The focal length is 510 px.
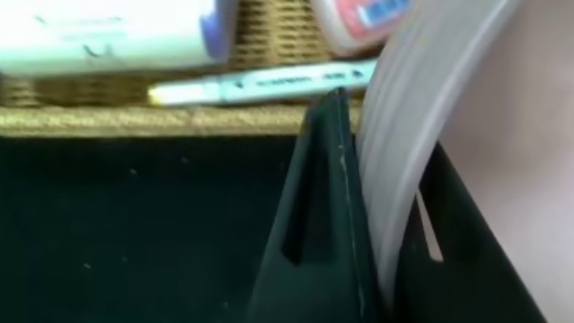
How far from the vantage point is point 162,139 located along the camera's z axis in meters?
0.28

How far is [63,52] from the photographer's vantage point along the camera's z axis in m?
0.22

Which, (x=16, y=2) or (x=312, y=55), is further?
(x=312, y=55)

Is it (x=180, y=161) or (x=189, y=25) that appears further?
(x=180, y=161)

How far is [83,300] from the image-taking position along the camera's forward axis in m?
0.28

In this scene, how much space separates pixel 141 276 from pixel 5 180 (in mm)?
90

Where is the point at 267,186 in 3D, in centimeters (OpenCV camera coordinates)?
(-1.0, 1.3, 28.3)

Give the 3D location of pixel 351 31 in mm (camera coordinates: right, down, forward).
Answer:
(32, -63, 242)

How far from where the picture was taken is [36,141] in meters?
0.28

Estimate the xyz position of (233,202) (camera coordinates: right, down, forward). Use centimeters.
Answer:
(-2.9, 2.2, 28.3)

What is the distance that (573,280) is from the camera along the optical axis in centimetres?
14.8

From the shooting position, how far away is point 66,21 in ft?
0.70

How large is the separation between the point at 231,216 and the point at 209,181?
22 mm

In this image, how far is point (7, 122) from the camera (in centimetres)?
21.2

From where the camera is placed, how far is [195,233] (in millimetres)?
281

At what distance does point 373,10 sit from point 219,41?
77mm

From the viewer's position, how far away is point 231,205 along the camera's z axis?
283mm

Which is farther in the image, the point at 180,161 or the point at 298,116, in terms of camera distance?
the point at 180,161

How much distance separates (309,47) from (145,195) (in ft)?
0.40

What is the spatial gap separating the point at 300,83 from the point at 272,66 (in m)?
0.03

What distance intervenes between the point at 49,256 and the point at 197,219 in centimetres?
8.0
